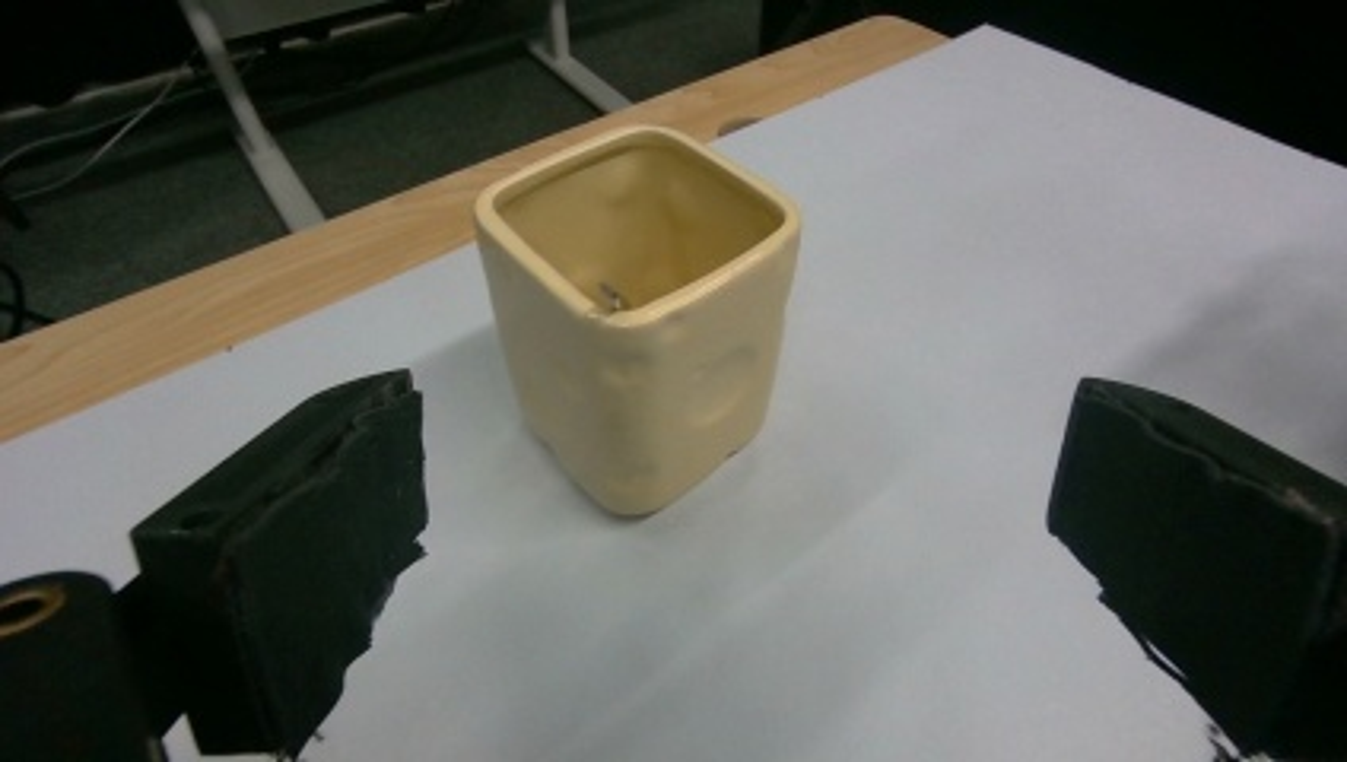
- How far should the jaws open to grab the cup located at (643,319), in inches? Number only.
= 4.1
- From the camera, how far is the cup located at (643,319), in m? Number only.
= 0.181
